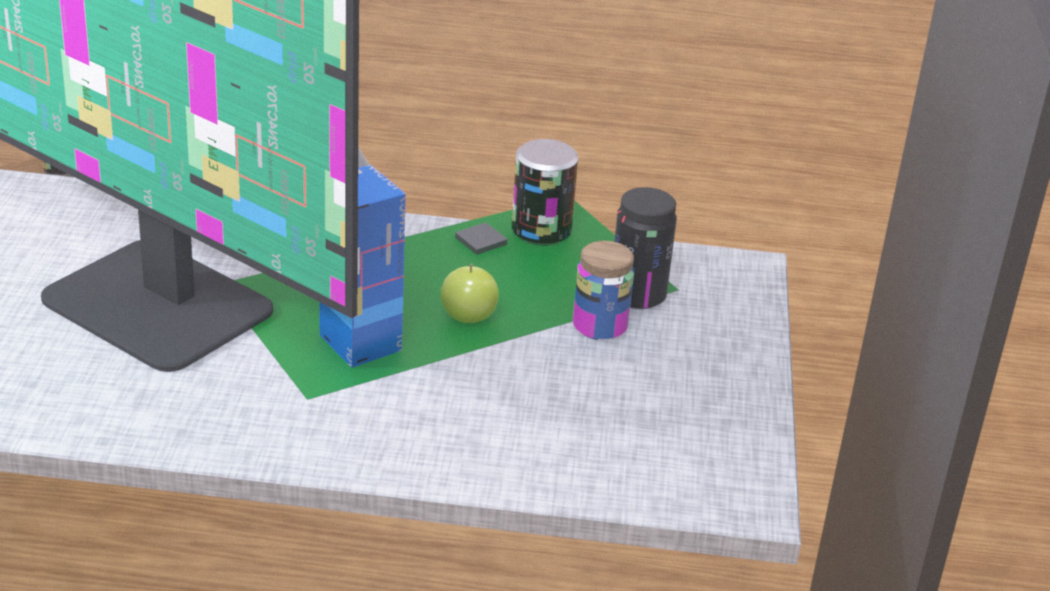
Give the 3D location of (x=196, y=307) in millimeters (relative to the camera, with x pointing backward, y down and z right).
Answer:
(-1829, 13, -363)

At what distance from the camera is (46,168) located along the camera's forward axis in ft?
10.991

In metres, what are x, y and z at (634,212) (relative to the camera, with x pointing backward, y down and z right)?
(-1.829, -0.091, 0.120)

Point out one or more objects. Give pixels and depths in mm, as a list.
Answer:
- can (544, 191): 1953 mm
- box (373, 276): 1722 mm

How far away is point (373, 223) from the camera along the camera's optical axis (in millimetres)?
1686

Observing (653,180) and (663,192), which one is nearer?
(663,192)

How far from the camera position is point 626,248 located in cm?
181.9

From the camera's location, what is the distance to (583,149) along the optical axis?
160.59 inches

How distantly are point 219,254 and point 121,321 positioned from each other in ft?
0.591

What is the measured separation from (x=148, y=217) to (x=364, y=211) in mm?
274

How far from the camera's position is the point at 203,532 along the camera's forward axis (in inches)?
112.14

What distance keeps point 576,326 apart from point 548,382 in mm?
99

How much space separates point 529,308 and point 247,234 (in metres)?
0.360

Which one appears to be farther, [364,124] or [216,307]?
[364,124]

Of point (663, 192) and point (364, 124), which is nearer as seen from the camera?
point (663, 192)

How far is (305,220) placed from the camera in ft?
5.301

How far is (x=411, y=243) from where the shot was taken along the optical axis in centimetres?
198.6

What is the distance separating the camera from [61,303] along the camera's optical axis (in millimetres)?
1819
